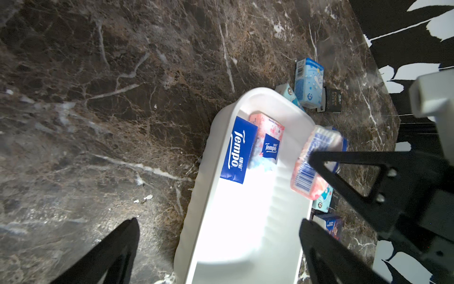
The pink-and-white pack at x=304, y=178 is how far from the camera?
173 millimetres

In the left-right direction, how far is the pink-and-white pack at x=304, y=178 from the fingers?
Right 88 millimetres

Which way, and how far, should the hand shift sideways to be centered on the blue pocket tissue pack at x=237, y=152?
Right 17 millimetres

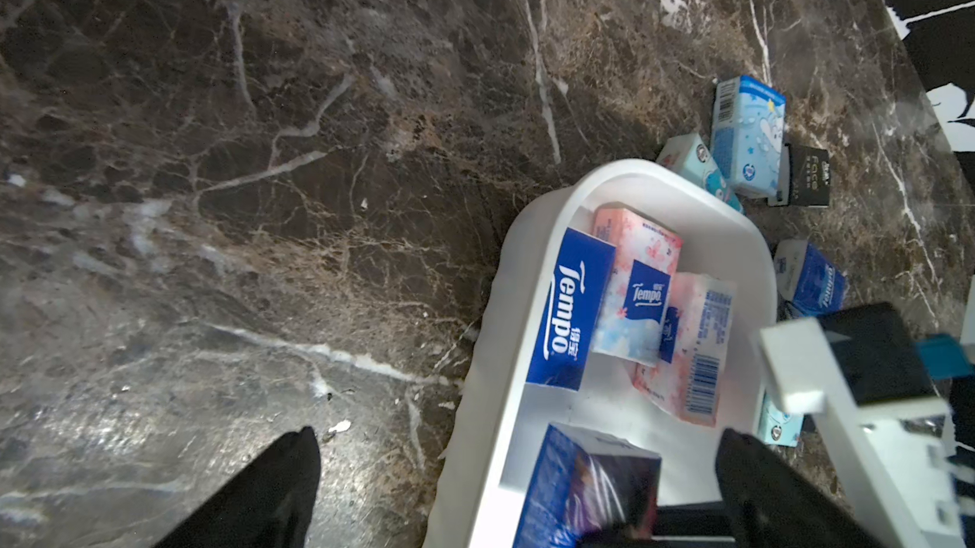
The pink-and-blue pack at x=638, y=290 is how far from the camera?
212 millimetres

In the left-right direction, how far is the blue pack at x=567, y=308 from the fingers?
Right 19 millimetres

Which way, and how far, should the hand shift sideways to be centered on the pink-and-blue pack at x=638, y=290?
Right 60 millimetres

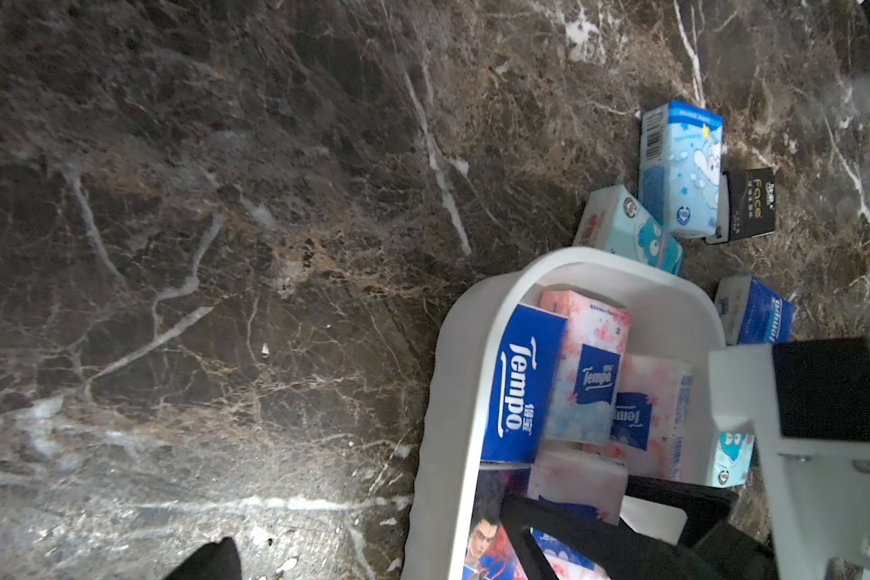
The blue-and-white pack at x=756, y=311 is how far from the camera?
302 millimetres

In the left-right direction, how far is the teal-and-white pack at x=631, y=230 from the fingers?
Right 100 millimetres

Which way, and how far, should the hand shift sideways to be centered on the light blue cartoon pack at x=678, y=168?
Right 141 millimetres

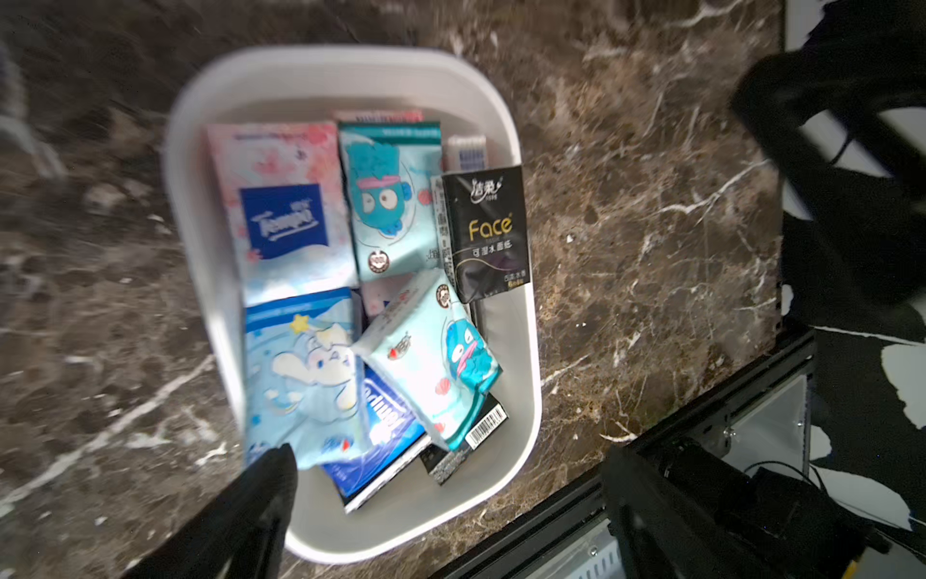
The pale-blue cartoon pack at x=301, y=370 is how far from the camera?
144 millimetres

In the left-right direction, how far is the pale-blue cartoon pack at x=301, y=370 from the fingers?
Left 68 millimetres

